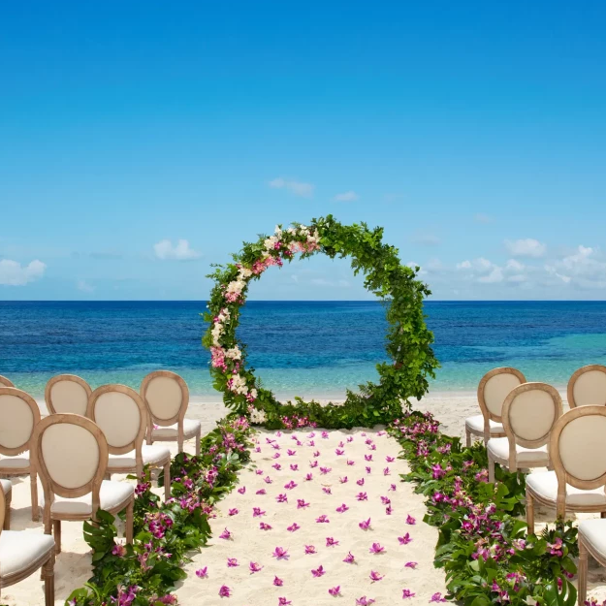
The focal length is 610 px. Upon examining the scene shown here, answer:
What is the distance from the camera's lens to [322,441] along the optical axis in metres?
7.85

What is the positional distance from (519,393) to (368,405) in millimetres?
3599

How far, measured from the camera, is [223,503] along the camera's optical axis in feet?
18.2

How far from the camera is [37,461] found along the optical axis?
404 cm

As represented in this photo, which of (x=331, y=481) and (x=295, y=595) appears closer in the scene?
(x=295, y=595)

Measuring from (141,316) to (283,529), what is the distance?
176ft

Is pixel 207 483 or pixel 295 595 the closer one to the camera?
pixel 295 595

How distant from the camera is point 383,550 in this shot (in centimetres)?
450

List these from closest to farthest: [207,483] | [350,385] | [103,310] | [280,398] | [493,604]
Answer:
[493,604], [207,483], [280,398], [350,385], [103,310]

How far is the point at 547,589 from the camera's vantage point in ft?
10.6

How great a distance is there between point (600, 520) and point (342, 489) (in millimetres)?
2758

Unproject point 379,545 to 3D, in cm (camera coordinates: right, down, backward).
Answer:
(56, 177, -450)

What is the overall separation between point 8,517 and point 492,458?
3.97 m

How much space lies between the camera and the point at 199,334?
40.9 meters

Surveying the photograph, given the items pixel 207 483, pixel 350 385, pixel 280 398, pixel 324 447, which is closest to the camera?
pixel 207 483

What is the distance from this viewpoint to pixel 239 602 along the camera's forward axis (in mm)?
3783

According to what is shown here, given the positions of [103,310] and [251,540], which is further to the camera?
[103,310]

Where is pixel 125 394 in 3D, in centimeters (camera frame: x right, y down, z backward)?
(-146, 75, -506)

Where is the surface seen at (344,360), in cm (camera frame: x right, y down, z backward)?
(183, 251, -2694)

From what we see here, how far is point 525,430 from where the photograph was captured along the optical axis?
515cm

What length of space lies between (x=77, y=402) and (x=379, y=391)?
412cm

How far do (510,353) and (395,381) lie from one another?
74.4ft

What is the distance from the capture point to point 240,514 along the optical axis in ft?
17.4
